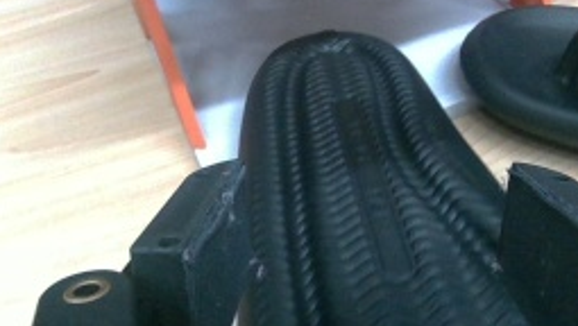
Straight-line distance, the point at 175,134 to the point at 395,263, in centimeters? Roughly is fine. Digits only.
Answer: 17
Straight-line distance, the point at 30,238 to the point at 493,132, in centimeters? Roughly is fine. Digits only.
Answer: 25
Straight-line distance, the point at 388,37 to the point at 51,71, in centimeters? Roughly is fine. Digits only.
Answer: 22
